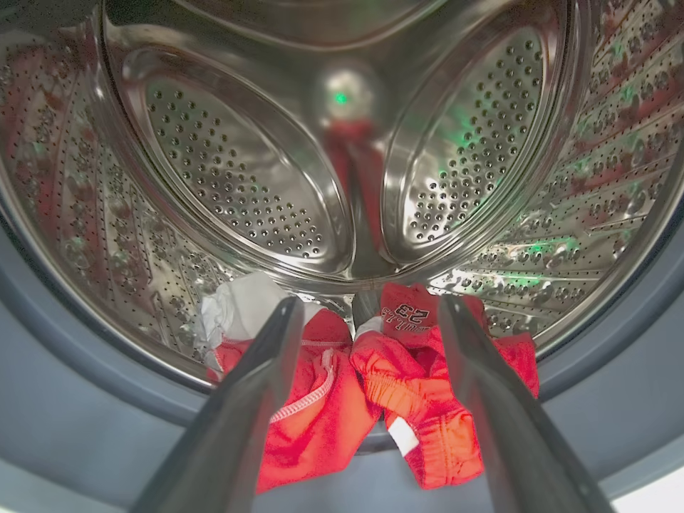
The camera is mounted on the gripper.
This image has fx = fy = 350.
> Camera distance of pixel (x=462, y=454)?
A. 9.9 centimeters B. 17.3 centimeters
B
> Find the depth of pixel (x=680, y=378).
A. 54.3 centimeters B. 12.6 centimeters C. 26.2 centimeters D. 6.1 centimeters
B
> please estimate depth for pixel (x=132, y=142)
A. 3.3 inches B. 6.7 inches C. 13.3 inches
C
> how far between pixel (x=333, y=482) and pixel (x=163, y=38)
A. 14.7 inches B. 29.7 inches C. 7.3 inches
A
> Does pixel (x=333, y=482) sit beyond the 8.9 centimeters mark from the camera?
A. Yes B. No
A
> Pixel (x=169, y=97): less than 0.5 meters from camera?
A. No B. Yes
B
